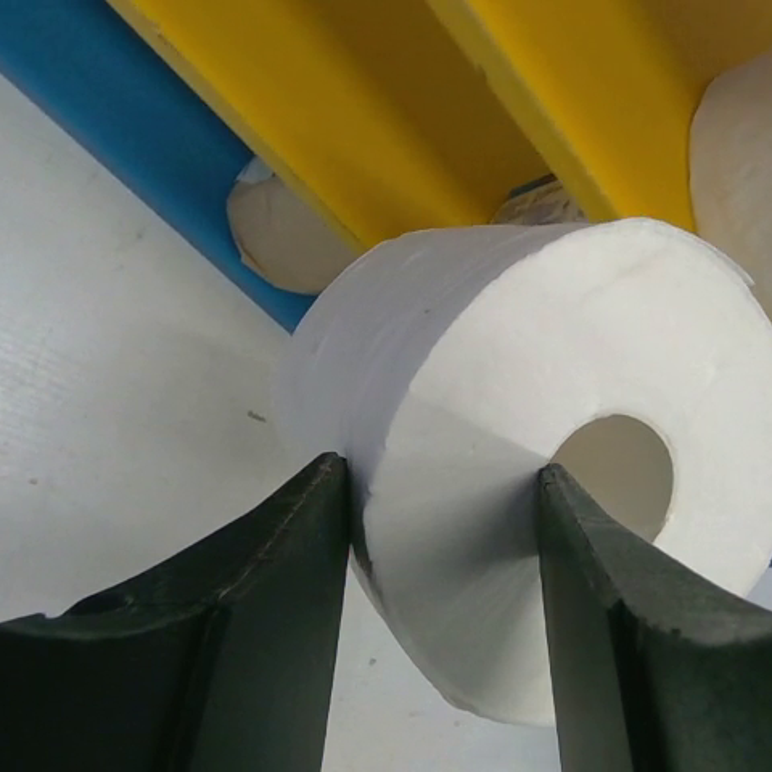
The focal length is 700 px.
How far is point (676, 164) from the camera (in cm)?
25.1
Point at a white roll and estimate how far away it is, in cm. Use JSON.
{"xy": [504, 338], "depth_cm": 13.3}
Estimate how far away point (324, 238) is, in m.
0.363
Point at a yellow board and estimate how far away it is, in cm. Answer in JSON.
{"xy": [602, 68], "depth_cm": 22.7}
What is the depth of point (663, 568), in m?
0.087
